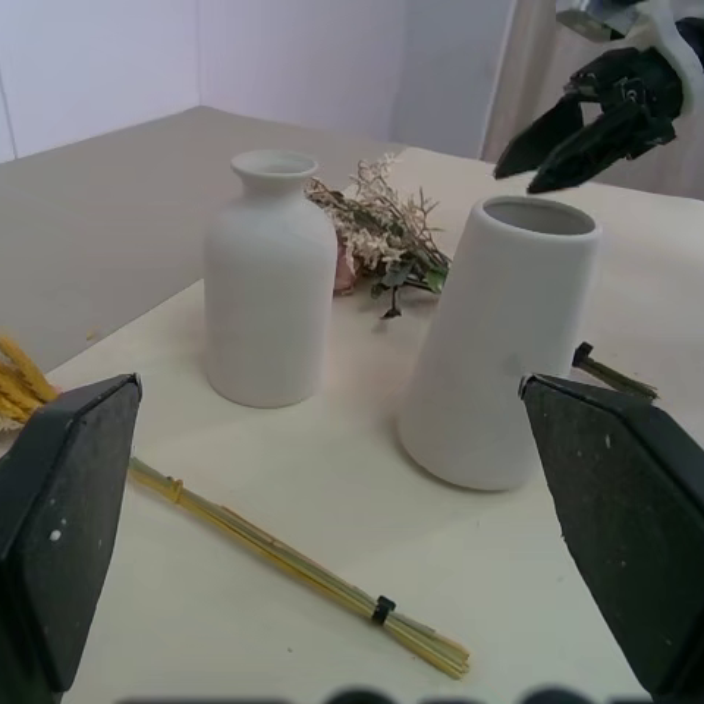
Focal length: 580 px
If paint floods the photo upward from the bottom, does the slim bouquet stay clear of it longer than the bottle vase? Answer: no
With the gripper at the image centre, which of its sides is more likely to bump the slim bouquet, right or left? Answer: left
